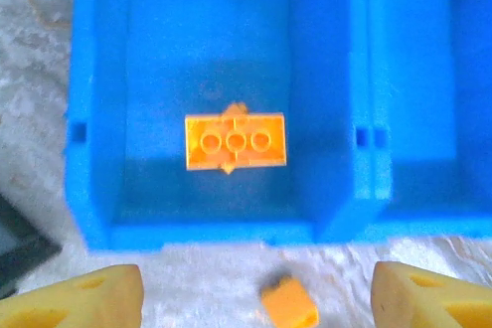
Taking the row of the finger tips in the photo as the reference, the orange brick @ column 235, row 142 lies above it.
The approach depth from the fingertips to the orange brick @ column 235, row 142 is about 0.154 meters.
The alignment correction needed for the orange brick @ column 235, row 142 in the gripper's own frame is 0.013 meters left and 0.037 meters down.
